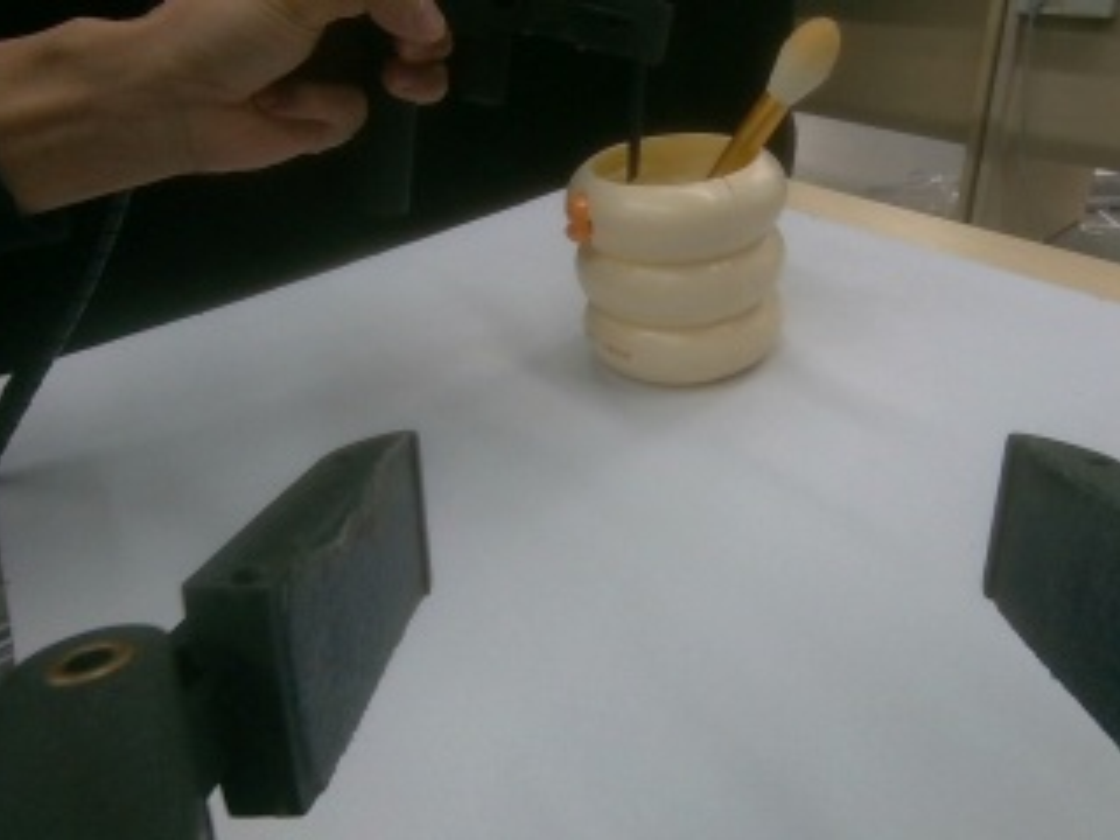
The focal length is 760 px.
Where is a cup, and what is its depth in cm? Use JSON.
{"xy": [680, 253], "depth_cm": 32.7}
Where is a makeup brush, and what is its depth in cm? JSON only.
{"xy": [810, 50], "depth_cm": 31.6}
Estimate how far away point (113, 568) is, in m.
0.30
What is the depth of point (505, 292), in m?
0.47
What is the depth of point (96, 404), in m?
0.40
